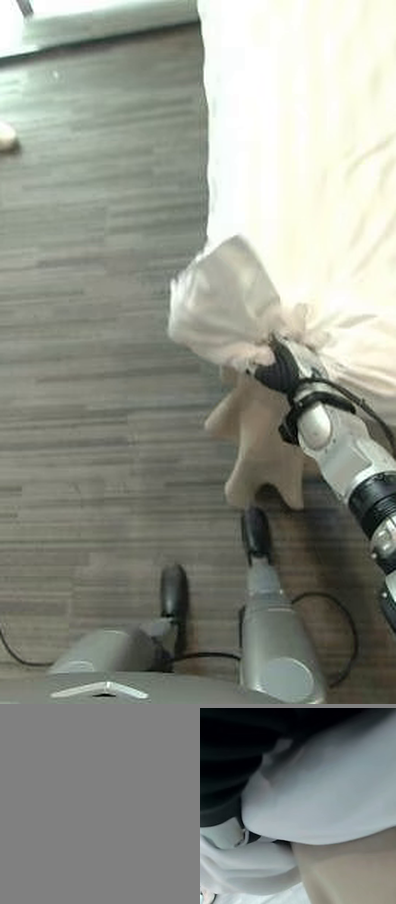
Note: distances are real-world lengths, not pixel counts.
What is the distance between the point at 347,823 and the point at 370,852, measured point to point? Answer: ~0.024 m
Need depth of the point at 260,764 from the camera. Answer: ~0.085 m
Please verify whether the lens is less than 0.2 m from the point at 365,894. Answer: yes
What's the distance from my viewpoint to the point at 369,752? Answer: ~0.106 m
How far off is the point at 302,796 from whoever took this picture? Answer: ~0.119 m
